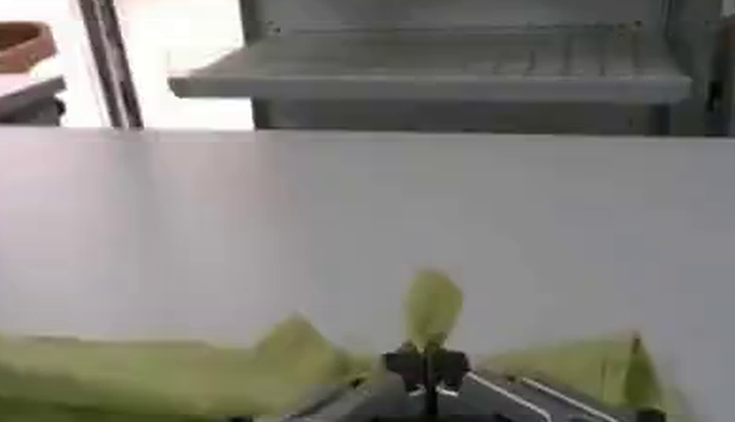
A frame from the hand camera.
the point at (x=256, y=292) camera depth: 0.36 m
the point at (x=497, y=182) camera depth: 0.47 m
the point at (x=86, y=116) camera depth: 2.12 m
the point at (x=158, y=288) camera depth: 0.38 m
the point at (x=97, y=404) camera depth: 0.28 m
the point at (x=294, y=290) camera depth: 0.36 m
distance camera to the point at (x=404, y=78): 1.07 m
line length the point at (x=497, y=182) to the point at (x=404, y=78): 0.63 m
